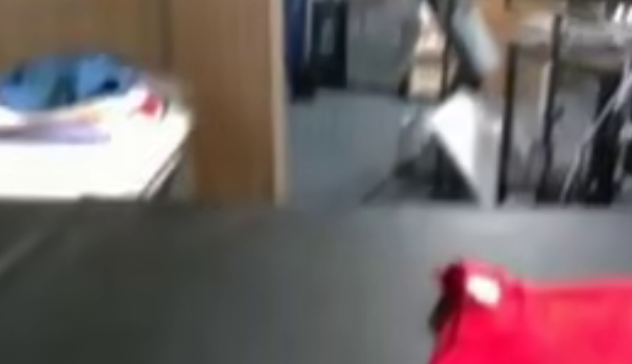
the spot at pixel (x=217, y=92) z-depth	1.32 m.
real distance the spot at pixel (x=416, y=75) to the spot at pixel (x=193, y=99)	5.08 m.
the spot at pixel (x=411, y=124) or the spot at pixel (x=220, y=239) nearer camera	The spot at pixel (x=220, y=239).
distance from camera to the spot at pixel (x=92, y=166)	0.91 m.
